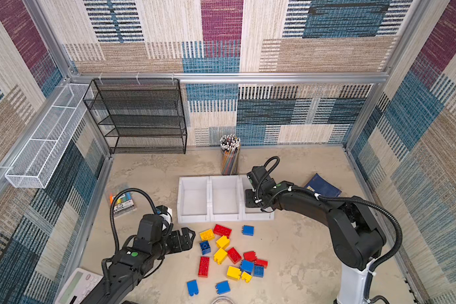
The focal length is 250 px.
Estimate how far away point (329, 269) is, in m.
0.863
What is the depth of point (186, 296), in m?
0.812
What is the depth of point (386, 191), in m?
1.007
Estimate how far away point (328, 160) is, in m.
1.190
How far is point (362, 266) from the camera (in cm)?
52.5
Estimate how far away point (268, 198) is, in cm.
71.5
